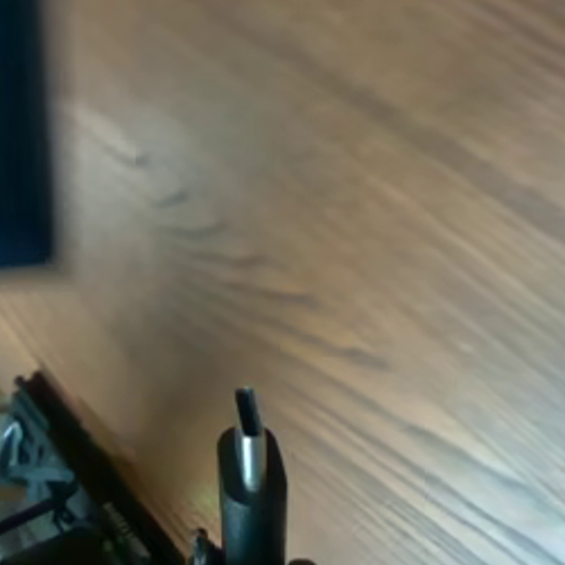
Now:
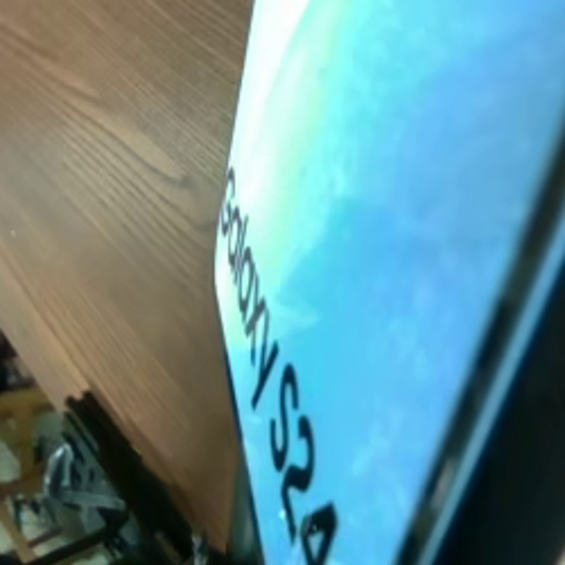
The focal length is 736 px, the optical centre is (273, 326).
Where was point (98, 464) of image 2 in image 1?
[48, 439]
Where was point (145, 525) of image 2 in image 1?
[93, 496]
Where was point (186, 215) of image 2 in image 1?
[143, 194]
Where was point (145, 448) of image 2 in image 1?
[95, 425]
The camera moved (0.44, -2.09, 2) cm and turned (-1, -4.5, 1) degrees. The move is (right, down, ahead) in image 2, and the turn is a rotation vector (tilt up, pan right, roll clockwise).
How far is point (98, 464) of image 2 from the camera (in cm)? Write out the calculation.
In image 1: (48, 439)
Lens distortion: small
Corrected for the turn = (48, 439) rotated by (1, 4.5, -1) degrees = (112, 427)
Parallax in y = 427 - 464 = -37 px
Pixels from centre = 427 - 326 = 101 px
Depth = (focal length · move down - pixels from centre · move ahead) / parallax = (736 · (-2.09) - 101 · 2) / (-37) = (-1538.24 - 202) / (-37) = -1740.24 / (-37) = 47.0 cm
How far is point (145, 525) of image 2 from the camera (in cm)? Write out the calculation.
In image 1: (93, 496)
Lens distortion: small
Corrected for the turn = (93, 496) rotated by (1, 4.5, -1) degrees = (157, 483)
Parallax in y = 483 - 525 = -42 px
Pixels from centre = 483 - 326 = 157 px
Depth = (focal length · move down - pixels from centre · move ahead) / parallax = (736 · (-2.09) - 157 · 2) / (-42) = (-1538.24 - 314) / (-42) = -1852.24 / (-42) = 44.1 cm
